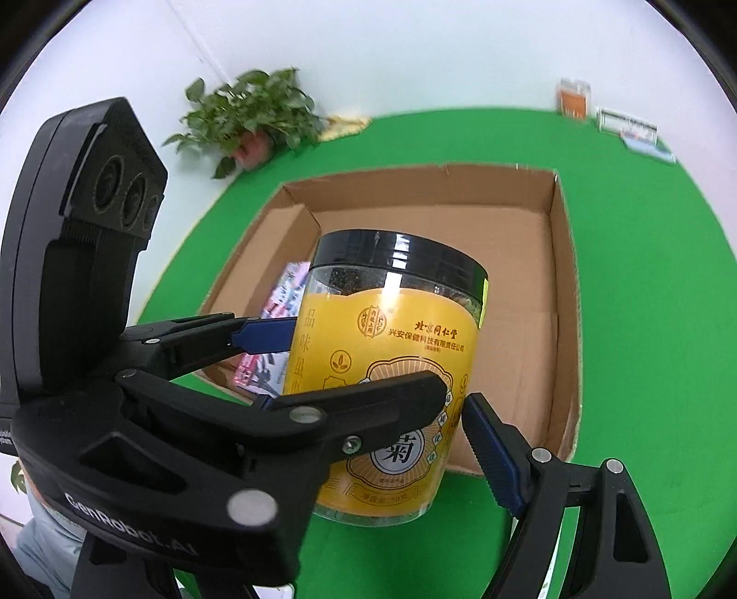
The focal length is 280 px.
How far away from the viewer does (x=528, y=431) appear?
9.29 inches

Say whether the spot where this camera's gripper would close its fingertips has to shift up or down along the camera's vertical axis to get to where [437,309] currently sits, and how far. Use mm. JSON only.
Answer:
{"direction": "up", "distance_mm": 39}

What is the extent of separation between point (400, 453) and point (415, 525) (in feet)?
0.680

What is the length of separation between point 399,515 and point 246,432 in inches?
3.44

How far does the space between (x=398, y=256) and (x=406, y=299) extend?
0.66 inches

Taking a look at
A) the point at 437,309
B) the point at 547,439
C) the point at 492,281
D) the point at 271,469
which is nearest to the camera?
the point at 271,469

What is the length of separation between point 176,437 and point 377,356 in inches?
2.89

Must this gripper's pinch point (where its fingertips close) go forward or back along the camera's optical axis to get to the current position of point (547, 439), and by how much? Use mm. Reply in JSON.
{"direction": "forward", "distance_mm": 86}

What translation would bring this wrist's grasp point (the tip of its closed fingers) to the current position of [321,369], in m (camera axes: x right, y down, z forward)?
(-0.019, -0.016, -0.022)

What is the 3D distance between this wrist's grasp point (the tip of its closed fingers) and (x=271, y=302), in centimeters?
31.4

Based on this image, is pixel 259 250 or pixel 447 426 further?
pixel 259 250

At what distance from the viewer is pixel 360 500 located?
10.1 cm

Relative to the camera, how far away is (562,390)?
21.6 cm

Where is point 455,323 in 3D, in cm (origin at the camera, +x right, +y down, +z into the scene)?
(3.5, 0.3, 11.0)

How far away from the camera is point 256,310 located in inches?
15.43

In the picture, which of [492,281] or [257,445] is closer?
[257,445]

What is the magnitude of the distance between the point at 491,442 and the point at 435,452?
0.032 m

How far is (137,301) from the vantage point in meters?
0.671

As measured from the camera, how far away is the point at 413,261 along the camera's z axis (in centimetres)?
10.6

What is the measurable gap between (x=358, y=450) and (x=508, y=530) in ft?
0.823

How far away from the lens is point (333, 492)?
0.329ft

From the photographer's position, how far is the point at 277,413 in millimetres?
64

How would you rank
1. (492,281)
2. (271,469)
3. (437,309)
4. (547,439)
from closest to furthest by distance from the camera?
(271,469) → (437,309) → (547,439) → (492,281)

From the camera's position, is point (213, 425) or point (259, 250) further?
point (259, 250)

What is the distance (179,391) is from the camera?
0.212 ft

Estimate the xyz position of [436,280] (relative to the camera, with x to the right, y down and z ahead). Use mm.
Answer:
(27, -14, 107)

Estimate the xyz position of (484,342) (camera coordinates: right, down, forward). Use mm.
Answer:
(133, 30, 300)
